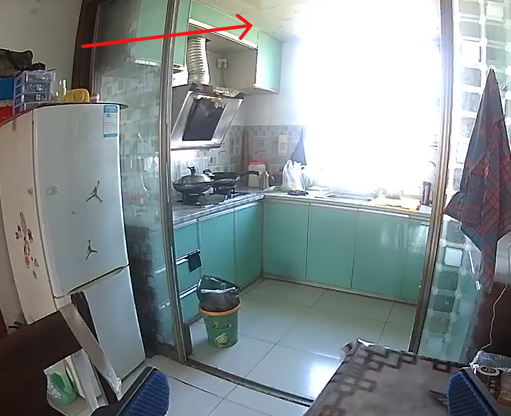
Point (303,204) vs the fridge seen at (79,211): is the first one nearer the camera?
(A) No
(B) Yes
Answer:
A
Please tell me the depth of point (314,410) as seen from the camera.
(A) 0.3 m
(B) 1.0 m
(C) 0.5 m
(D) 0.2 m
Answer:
C
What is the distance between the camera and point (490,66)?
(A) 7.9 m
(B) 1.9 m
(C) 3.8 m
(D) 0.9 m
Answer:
D
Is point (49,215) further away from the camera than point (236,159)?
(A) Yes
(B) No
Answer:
B
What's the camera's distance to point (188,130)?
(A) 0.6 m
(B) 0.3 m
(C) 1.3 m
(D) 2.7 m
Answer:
D
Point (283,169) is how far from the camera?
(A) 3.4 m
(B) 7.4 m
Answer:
A
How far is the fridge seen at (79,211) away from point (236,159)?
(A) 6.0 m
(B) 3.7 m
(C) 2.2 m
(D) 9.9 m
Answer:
C
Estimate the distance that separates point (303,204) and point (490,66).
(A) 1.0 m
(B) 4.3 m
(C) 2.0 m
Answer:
C
